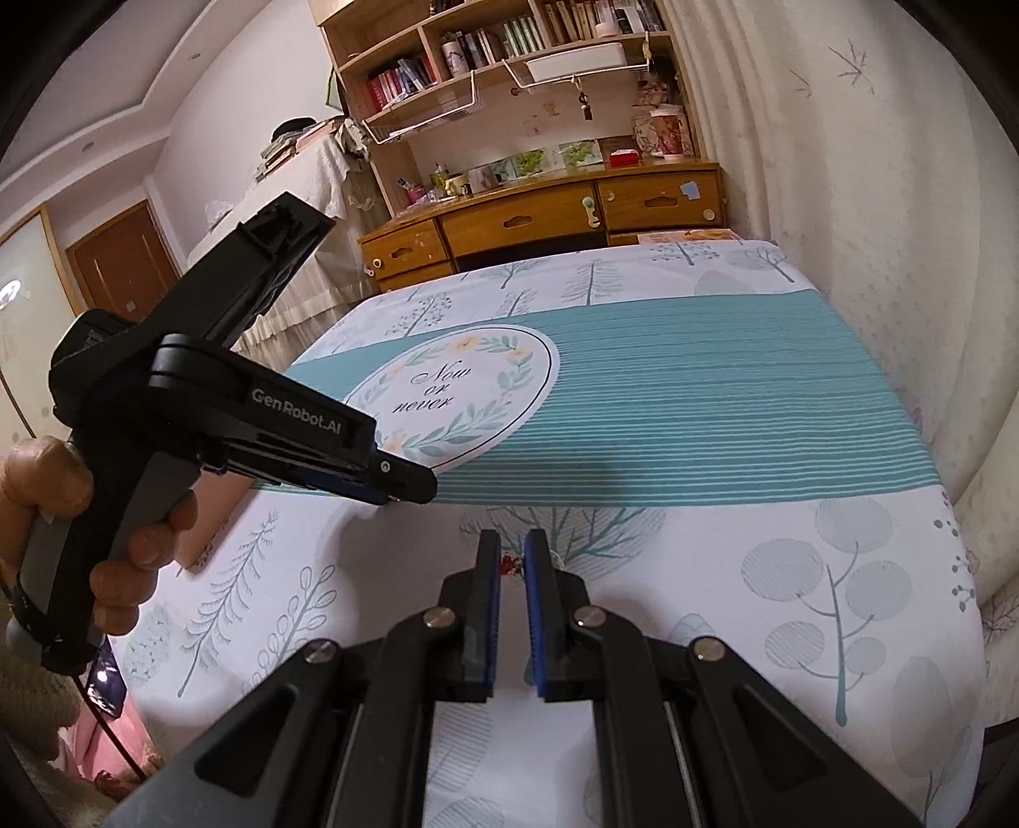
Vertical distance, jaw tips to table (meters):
0.038
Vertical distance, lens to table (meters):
0.146
